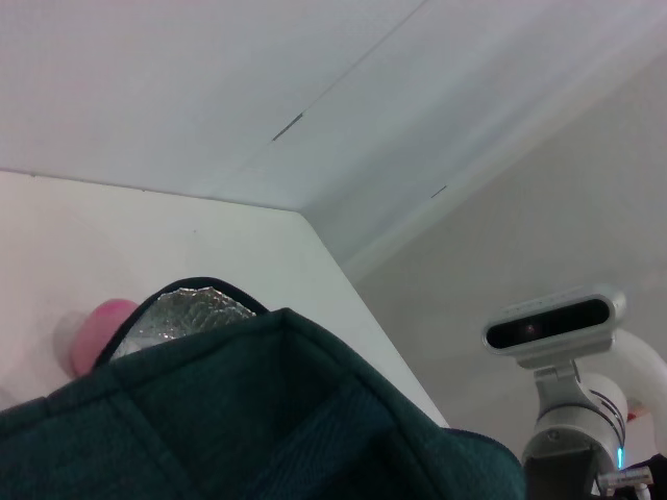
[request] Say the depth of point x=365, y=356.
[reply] 0.82m
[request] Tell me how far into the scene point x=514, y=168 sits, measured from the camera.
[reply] 1.48m
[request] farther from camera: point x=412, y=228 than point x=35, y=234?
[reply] yep
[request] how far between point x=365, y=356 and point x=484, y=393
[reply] 0.84m
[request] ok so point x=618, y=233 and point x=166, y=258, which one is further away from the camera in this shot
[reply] point x=618, y=233
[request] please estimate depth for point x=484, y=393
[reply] 1.56m
